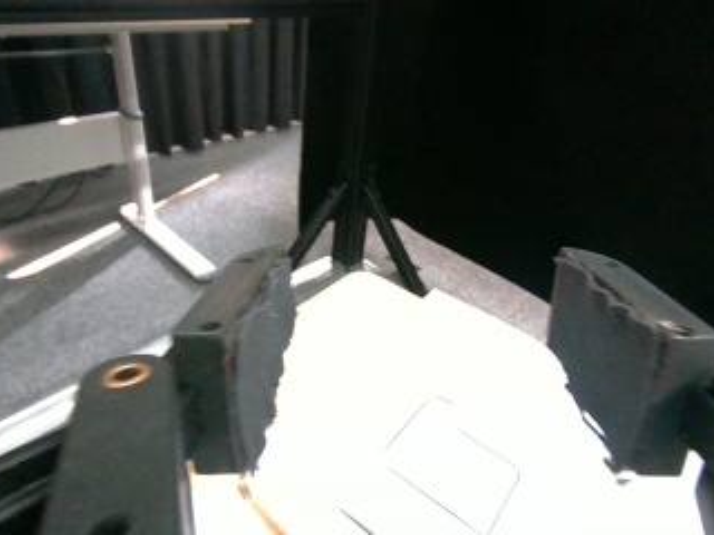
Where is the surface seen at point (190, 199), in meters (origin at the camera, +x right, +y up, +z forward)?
(-0.632, 0.260, 1.878)

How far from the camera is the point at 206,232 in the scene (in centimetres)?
170.9

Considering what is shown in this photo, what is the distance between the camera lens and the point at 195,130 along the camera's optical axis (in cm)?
219.9

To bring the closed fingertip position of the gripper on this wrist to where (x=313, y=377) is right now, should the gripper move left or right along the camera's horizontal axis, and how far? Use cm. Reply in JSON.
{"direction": "left", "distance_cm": 5.0}

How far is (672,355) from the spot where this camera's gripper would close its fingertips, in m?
0.054

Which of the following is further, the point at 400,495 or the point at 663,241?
the point at 663,241

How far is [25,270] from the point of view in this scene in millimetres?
1442

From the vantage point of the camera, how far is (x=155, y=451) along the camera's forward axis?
0.183 ft

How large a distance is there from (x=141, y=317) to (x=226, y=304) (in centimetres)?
138.0

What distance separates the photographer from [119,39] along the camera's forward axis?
132.3cm

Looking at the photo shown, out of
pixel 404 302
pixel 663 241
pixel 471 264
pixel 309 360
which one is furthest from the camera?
pixel 471 264

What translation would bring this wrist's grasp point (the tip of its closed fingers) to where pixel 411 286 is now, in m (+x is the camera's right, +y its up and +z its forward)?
(0.156, -0.051, 1.378)

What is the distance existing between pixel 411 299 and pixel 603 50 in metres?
0.842

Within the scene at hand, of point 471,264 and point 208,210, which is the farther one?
point 208,210

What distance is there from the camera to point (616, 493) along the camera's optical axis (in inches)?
13.49

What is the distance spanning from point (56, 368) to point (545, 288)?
1264 mm

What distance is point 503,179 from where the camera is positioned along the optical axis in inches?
50.29

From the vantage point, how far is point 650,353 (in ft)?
0.237

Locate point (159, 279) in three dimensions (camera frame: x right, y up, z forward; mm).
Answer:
(-588, -37, 1472)

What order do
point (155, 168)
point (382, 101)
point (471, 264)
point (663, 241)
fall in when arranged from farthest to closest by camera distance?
point (155, 168) → point (471, 264) → point (382, 101) → point (663, 241)

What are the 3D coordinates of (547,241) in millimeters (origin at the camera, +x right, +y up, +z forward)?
(511, 68, 1275)

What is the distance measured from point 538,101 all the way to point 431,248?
69.9cm

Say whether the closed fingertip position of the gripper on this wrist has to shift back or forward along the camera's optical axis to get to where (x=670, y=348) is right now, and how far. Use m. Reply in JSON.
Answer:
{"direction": "back", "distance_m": 0.043}

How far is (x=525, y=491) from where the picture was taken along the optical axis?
1.105 feet

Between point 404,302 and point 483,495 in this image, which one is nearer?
point 483,495

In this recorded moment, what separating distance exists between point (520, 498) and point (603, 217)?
0.987 meters

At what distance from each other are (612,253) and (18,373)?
4.731ft
